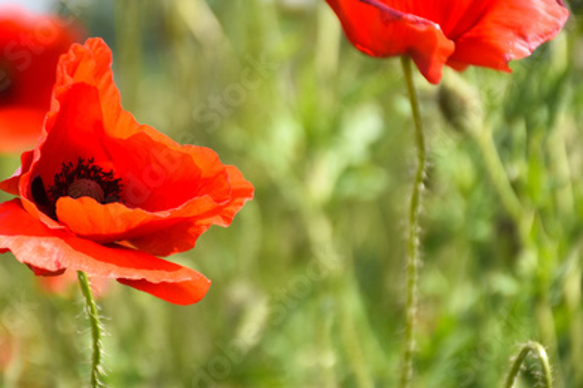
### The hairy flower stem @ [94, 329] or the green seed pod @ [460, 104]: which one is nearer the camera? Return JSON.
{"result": "hairy flower stem"}

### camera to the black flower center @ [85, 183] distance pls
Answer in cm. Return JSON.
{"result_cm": 34.6}

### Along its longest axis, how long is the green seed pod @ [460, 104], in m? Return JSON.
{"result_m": 0.020}

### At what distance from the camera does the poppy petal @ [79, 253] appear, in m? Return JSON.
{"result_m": 0.311}

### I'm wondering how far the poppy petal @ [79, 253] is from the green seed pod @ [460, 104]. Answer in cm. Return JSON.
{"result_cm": 17.6}

